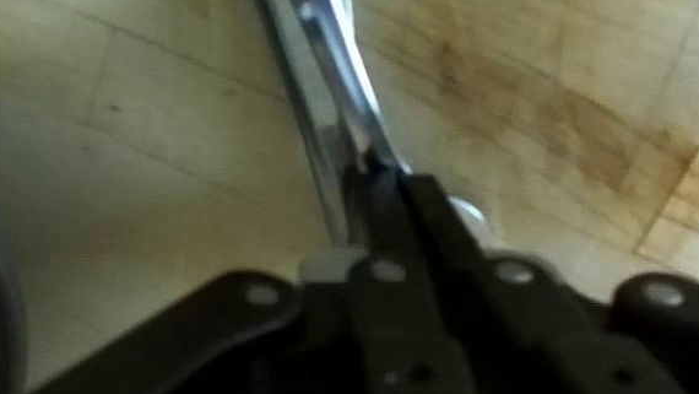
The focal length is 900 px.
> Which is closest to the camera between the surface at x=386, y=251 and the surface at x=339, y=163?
the surface at x=386, y=251
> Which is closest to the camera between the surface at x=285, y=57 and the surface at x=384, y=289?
the surface at x=384, y=289
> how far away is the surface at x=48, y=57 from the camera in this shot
0.180 m
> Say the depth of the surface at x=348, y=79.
0.157 m
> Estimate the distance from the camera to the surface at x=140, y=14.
0.173 m
